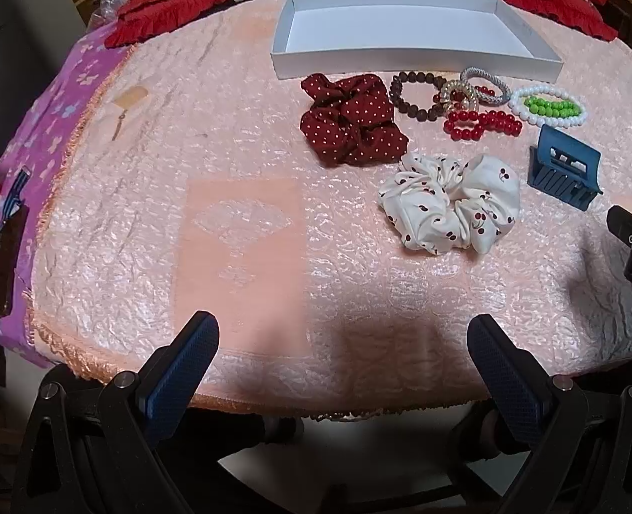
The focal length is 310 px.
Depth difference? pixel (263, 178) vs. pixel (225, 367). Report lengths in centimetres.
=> 5.3
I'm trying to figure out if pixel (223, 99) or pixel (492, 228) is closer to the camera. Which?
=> pixel (492, 228)
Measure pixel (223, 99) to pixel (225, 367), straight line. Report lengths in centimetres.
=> 26.0
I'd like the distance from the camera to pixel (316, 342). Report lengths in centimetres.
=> 18.0
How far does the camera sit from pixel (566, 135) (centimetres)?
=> 17.5
